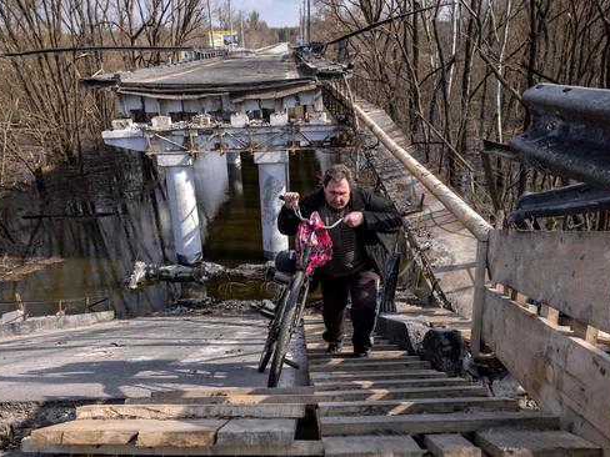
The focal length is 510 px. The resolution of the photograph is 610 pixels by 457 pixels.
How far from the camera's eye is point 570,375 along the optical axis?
2023 millimetres

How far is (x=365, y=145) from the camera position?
13.8 meters

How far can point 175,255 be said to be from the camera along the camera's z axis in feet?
61.1

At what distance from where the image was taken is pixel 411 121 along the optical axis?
61.3ft

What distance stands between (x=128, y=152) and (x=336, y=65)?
19.5 meters

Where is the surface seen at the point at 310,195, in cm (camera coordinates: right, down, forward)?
(5, -27, 416)

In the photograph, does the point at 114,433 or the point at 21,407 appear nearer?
the point at 114,433

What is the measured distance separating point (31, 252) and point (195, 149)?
7.65m

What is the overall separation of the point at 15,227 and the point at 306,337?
19.7 m

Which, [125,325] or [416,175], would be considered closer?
[416,175]

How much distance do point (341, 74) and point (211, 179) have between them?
1385 cm

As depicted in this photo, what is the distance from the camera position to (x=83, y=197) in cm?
2434

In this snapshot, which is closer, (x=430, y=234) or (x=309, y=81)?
(x=430, y=234)

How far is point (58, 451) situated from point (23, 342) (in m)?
4.02

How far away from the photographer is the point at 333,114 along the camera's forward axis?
69.1 ft

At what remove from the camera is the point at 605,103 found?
1906 millimetres

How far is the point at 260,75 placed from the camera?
59.0ft

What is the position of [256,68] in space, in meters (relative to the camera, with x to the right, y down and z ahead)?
(-1.92, -6.46, 20.56)

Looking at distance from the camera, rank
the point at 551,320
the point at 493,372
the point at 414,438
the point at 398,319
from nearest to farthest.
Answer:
the point at 414,438 < the point at 551,320 < the point at 493,372 < the point at 398,319

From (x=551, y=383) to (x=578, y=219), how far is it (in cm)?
780

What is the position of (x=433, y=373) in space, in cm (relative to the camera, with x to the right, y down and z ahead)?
(88, 100, 345)

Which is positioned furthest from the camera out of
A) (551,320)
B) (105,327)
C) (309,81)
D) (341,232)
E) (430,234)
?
(309,81)

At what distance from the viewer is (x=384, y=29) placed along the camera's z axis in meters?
19.4
